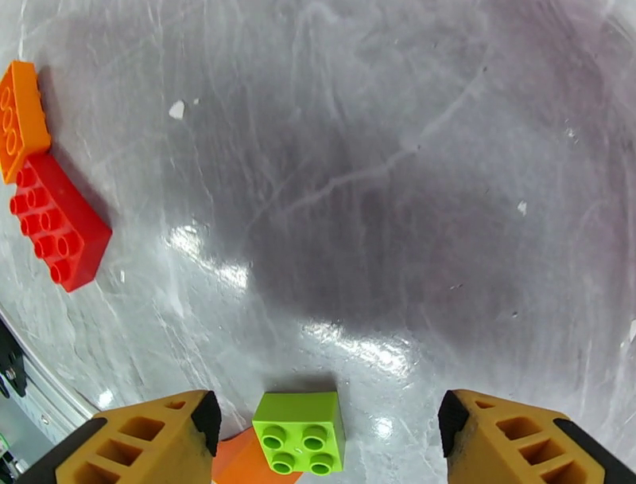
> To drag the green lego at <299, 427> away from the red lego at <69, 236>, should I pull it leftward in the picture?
no
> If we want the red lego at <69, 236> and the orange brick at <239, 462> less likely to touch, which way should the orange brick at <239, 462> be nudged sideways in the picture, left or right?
right
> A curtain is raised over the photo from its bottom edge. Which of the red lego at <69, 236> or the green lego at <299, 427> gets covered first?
the green lego
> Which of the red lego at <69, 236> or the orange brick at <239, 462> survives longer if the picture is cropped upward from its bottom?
the red lego
